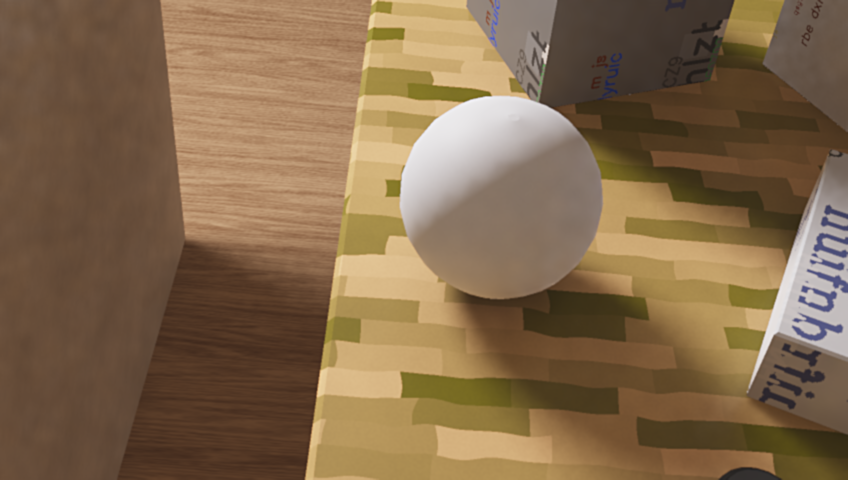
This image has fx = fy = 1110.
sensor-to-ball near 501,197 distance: 28.3 cm
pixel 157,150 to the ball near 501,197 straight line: 86.1 cm
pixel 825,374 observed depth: 28.5 cm
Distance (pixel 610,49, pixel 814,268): 11.6 cm
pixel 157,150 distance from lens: 109.2 cm
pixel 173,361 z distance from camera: 114.0 cm
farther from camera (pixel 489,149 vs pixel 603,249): pixel 603,249
